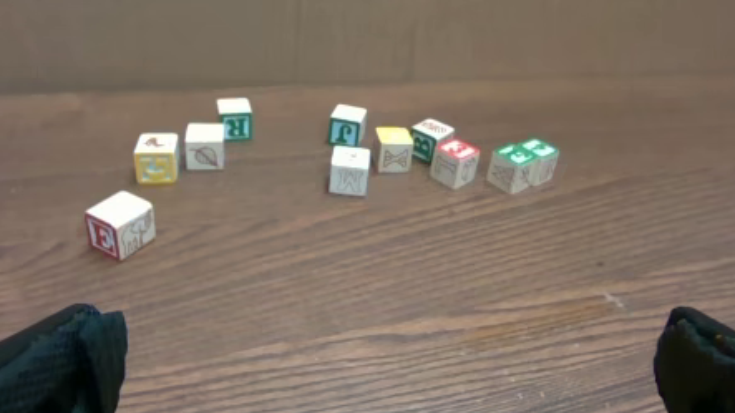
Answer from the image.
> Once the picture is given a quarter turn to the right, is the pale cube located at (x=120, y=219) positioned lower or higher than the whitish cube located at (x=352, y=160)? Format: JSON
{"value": "higher"}
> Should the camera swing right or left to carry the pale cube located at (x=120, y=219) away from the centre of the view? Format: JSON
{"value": "right"}
